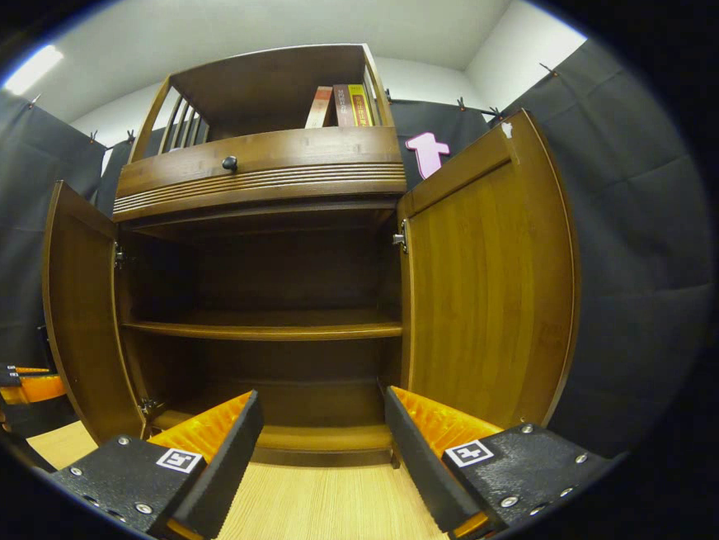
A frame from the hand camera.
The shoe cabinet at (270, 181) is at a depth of 14.5 inches.
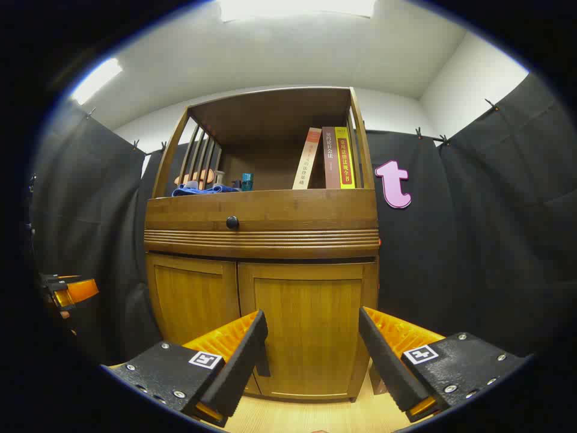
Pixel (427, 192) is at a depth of 31.3 inches.
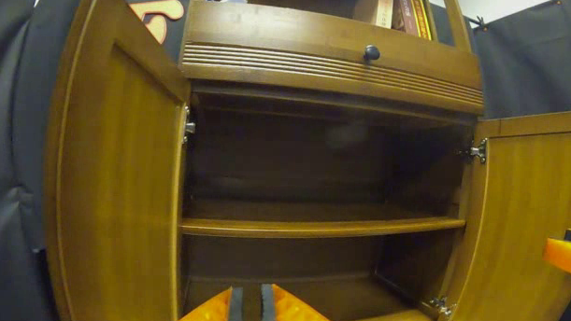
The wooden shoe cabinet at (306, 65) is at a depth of 16.2 inches.
